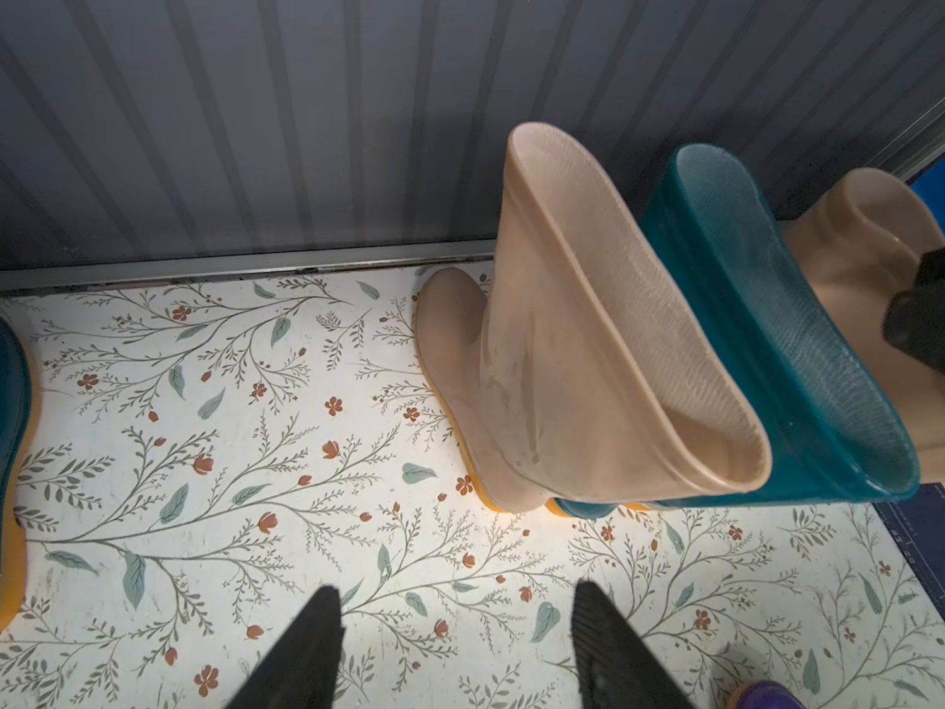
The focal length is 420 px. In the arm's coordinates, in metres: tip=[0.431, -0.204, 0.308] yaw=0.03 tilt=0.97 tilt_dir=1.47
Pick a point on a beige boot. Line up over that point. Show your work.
Beige boot: at (595, 404)
Spot straight below the gripper: (390, 602)
Gap right in the picture ≈ 0.070 m
Gap up in the picture ≈ 0.069 m
Picture right, in the arm's axes = (cos(yaw), sin(yaw)) = (cos(0.03), sin(0.03)) = (1.000, 0.030)
Picture up, in the arm's axes = (-sin(yaw), cos(yaw)) = (-0.030, 1.000)
Move = gap right · picture right + gap up · picture up = 0.070 · (1.000, 0.030) + 0.069 · (-0.030, 1.000) = (0.068, 0.071) m
Target = tip + move = (0.431, -0.204) + (0.068, 0.071) = (0.499, -0.133) m
Length of the move = √(0.068² + 0.071²) = 0.098 m
Lined up before the move (within 0.02 m)? 0.098 ≥ 0.02, so no
